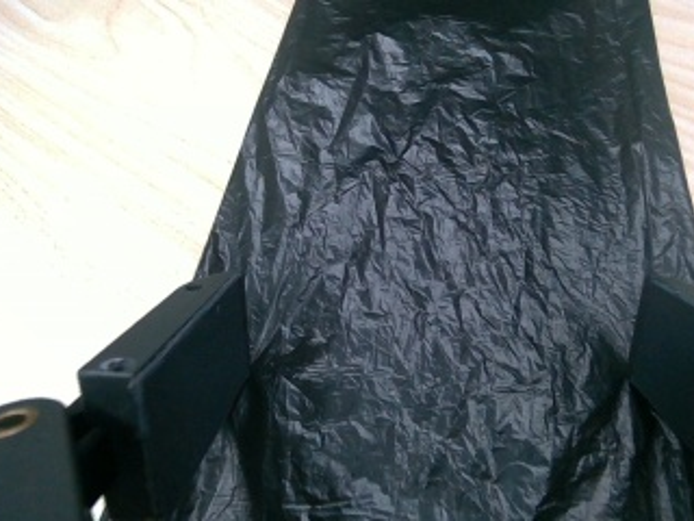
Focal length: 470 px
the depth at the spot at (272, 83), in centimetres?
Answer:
Its depth is about 14.5 cm.
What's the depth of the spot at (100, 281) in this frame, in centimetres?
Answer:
The depth is 11.8 cm.
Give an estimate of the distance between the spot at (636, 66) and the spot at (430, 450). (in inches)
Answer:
Around 5.2 in.
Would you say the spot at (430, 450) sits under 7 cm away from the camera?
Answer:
no
